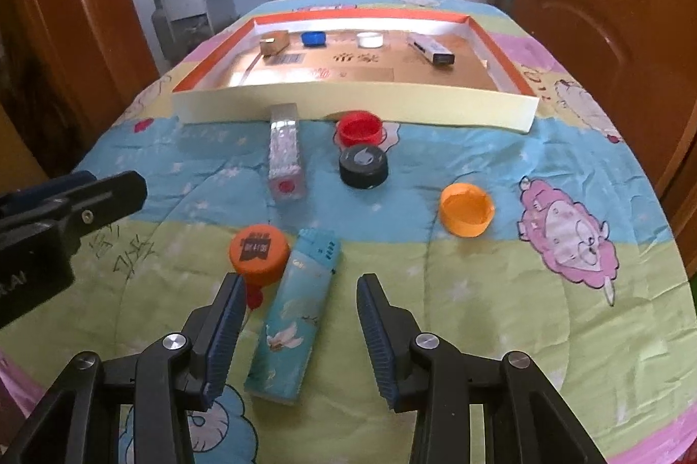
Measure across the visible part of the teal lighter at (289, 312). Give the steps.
Real size ≈ 2.2 cm
Endpoints: (270, 307), (320, 321)
Size in pixels = sqrt((320 - 270)^2 + (321 - 307)^2) = 52 px
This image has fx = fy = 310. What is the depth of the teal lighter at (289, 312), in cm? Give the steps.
Distance from the camera = focal length * real size / size in pixels = 310 * 2.2 / 52 = 13.1 cm
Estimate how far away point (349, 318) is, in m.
0.13
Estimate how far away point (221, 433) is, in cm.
10.1
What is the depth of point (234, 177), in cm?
20.7
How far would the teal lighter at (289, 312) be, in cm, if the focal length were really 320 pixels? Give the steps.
Distance from the camera = focal length * real size / size in pixels = 320 * 2.2 / 52 = 13.5 cm
